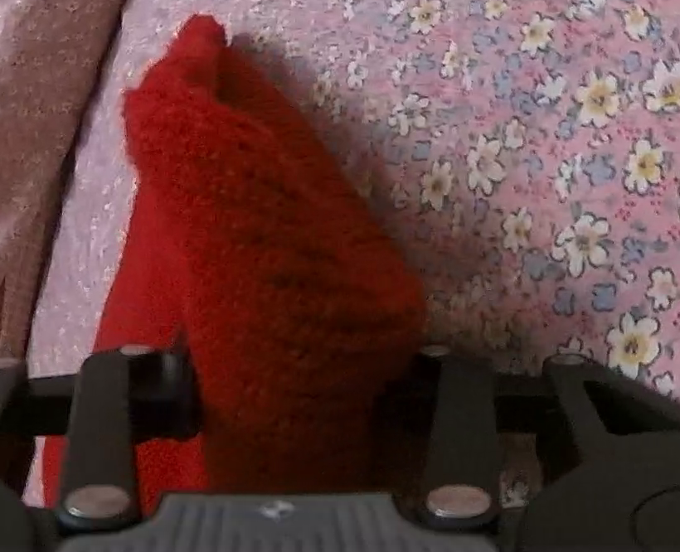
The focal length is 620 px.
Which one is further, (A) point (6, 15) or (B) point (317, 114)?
(A) point (6, 15)

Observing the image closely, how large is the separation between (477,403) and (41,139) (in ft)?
1.84

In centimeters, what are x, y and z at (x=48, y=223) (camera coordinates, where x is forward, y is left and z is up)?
(58.2, 29.7, 4.8)

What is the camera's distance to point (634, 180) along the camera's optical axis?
105mm

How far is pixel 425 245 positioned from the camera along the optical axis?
15.0 centimetres

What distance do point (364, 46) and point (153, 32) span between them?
0.29 m

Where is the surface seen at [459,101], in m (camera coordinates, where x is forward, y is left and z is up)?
(0.146, -0.030, 0.042)

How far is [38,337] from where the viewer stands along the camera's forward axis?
0.55 metres

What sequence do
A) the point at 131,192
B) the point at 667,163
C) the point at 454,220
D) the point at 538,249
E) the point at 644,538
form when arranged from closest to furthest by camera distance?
the point at 644,538
the point at 667,163
the point at 538,249
the point at 454,220
the point at 131,192

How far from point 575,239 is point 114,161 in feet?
1.29

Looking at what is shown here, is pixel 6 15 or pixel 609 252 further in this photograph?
pixel 6 15

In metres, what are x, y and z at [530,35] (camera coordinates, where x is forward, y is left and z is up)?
(0.129, -0.045, 0.054)

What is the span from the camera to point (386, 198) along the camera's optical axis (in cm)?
16.5

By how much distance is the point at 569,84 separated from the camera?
0.392ft

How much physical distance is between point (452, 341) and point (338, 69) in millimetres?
102

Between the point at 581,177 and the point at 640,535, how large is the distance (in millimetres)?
79

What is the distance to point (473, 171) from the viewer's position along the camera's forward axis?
0.14 m

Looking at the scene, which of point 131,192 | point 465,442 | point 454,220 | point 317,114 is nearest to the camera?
point 465,442

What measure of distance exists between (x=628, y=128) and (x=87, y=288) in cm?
40.7

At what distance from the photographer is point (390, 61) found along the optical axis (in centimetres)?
17.1

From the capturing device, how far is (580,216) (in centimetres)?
11.5

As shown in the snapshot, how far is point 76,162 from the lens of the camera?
21.59 inches

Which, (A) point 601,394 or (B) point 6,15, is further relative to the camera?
(B) point 6,15
